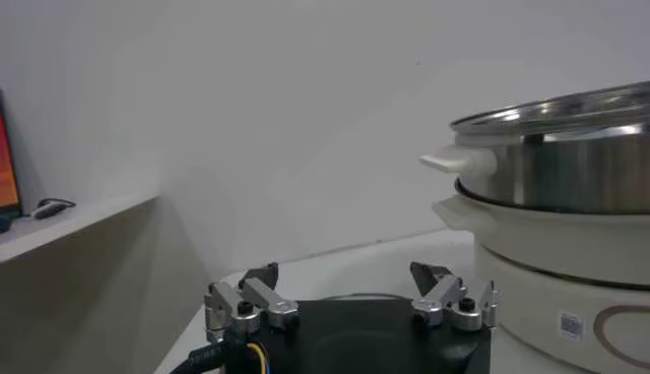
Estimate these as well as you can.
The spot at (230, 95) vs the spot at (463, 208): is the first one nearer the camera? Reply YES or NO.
NO.
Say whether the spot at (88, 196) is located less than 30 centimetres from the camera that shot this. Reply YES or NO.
NO.
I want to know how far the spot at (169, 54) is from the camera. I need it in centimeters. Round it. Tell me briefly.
62 centimetres or so.
